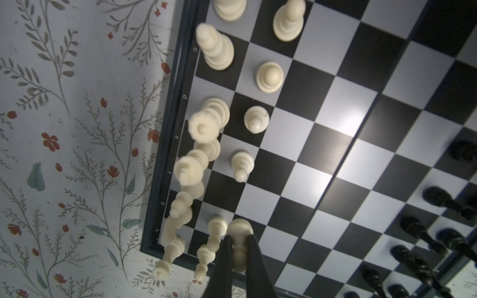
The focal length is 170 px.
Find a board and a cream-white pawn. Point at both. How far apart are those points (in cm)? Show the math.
Board: at (371, 107), depth ≈ 10.3 cm
Cream-white pawn: at (289, 16), depth ≈ 7.6 cm
Gap in the image plane ≈ 6.7 cm
Depth gap = 10.3 - 7.6 = 2.7 cm
Straight-line distance = √(gap in the image plane² + depth gap²) = √(6.7² + 2.7²) = 7.2 cm
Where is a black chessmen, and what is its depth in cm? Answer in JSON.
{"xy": [413, 227], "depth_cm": 11.8}
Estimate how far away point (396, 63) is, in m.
0.096
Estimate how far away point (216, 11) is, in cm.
9.6
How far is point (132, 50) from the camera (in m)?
0.125
